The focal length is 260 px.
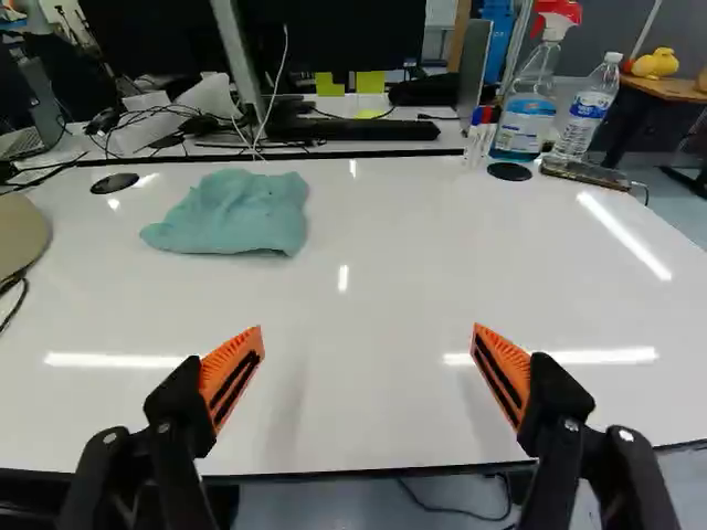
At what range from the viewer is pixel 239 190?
416 mm

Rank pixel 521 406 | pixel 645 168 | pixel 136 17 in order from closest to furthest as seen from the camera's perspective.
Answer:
pixel 521 406 → pixel 136 17 → pixel 645 168

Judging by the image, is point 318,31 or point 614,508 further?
point 318,31

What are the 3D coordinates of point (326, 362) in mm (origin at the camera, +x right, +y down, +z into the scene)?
(-36, 83, 253)

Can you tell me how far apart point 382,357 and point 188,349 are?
0.645 ft

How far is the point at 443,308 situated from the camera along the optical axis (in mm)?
299

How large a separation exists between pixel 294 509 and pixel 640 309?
2.850 ft

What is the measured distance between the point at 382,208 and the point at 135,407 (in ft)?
1.321

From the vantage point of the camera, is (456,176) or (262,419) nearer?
(262,419)

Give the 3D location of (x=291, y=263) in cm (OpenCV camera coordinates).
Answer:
(-9.9, -1.7, 35.7)

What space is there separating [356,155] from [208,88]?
417 mm

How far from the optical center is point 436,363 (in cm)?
25.0

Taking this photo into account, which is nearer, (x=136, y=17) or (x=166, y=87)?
(x=136, y=17)

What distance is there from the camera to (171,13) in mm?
445

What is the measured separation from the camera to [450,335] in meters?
0.273

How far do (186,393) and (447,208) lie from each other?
0.441 meters

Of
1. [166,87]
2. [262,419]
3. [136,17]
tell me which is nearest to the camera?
[262,419]

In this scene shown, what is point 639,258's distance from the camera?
0.343 m

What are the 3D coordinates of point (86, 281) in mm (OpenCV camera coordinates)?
(-365, 6, 338)

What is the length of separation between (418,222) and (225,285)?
0.293m

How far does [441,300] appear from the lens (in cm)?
30.6

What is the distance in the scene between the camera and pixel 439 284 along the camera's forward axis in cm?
32.6

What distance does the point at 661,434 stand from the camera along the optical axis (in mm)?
202
